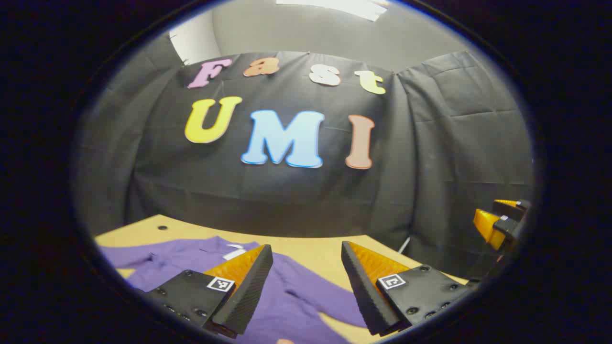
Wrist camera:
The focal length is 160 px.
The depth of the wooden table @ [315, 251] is 0.56 m.
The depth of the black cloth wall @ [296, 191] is 0.73 m.
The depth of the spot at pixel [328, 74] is 0.85 m.
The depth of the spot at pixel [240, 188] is 0.69 m.
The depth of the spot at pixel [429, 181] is 0.64 m.
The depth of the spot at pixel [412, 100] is 0.75 m.
